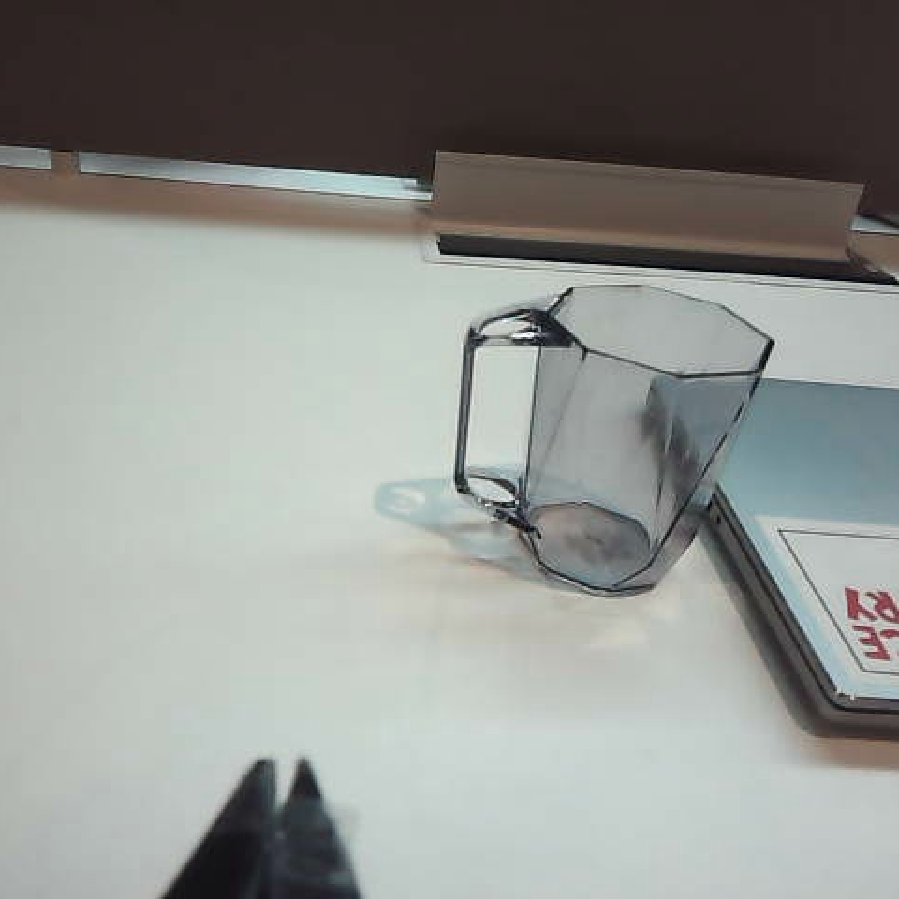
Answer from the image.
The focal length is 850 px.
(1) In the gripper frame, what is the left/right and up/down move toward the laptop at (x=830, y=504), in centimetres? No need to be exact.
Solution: right 20; down 12
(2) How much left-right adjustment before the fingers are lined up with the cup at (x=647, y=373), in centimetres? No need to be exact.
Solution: right 10
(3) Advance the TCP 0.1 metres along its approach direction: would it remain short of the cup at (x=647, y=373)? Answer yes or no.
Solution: Yes.
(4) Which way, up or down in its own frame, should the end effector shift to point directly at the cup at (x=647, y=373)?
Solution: down
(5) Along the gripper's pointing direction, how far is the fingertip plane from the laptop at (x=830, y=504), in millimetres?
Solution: 245
